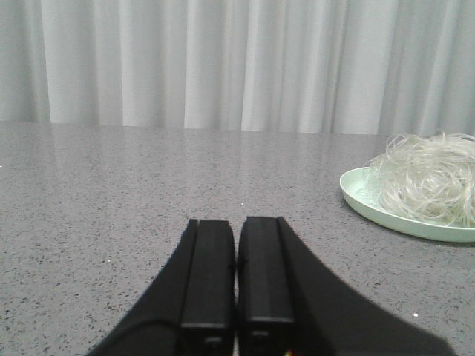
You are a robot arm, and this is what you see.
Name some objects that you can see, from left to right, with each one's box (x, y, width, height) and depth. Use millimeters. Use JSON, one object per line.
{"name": "white curtain", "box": [0, 0, 475, 135], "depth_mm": 797}
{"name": "light green plate", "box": [340, 168, 135, 75], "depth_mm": 472}
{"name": "translucent white noodles", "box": [365, 133, 110, 95], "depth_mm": 375}

